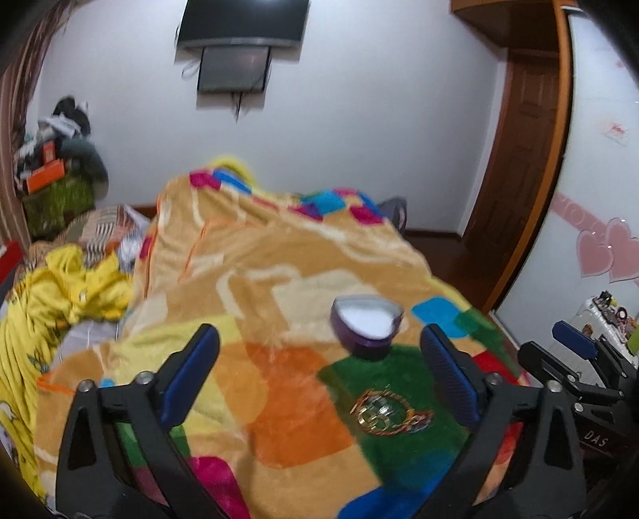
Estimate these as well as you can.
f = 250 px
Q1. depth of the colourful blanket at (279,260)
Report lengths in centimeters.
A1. 43.2 centimeters.

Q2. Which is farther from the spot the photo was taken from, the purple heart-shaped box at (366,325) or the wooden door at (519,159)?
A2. The wooden door.

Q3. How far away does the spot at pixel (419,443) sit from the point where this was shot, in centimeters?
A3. 18.2 centimeters.

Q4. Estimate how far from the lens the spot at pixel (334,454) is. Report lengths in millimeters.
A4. 165 millimeters.

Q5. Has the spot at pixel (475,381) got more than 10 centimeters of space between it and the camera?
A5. No.

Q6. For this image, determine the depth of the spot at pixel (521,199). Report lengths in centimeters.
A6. 140.1 centimeters.

